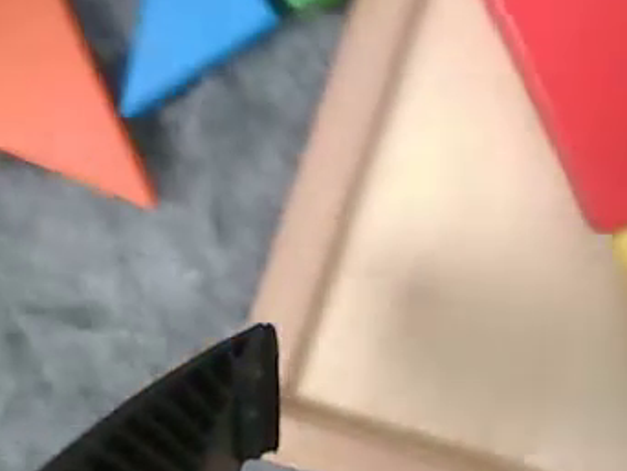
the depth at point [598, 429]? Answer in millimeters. about 169 mm
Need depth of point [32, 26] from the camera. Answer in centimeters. about 15.1 cm
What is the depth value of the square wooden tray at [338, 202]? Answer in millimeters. about 160 mm
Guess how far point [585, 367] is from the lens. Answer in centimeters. about 16.7 cm
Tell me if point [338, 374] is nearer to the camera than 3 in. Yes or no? no
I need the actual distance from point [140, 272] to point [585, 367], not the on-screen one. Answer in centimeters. about 9.2 cm
